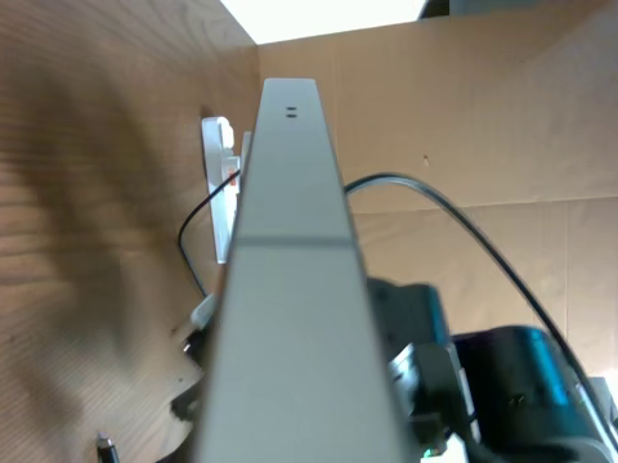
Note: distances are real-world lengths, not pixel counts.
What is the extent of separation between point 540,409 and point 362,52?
2.916 feet

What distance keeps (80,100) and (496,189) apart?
2.879ft

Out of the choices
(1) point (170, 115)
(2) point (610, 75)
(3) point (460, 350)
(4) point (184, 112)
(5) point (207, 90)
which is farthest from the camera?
(2) point (610, 75)

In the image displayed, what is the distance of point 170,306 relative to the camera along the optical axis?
44.7cm

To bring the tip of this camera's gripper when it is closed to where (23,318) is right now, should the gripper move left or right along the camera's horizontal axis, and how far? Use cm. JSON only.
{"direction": "left", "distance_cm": 16.8}

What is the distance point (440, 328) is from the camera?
202mm

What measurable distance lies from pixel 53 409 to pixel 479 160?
36.28 inches

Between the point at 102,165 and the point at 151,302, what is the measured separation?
0.472 ft

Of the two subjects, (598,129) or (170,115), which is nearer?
(170,115)

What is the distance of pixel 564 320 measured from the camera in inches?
38.58

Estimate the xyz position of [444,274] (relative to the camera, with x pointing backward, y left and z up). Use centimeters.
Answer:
(-100.1, -31.9, -10.1)

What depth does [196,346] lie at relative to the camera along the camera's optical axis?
0.251 m

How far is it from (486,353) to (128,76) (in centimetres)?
37.7

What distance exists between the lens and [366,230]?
1.015 m

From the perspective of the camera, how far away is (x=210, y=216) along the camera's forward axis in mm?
584

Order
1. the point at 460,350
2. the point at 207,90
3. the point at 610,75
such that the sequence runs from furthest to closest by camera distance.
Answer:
1. the point at 610,75
2. the point at 207,90
3. the point at 460,350

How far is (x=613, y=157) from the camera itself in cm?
91.1

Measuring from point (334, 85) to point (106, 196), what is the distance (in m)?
0.742

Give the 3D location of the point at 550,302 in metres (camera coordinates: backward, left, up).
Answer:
(-0.978, -0.551, -0.163)

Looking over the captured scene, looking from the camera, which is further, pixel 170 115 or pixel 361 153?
pixel 361 153

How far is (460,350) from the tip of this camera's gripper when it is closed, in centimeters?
20.5

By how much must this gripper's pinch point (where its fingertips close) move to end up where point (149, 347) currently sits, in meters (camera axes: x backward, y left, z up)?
(-0.301, 0.148, -0.079)

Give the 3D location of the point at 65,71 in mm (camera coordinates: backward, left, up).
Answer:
(-295, 178, 117)

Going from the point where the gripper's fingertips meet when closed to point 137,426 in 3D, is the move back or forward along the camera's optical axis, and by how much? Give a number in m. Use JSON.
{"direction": "back", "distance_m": 0.024}

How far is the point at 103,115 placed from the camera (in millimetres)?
340

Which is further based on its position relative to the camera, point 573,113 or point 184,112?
point 573,113

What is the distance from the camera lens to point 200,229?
0.548 m
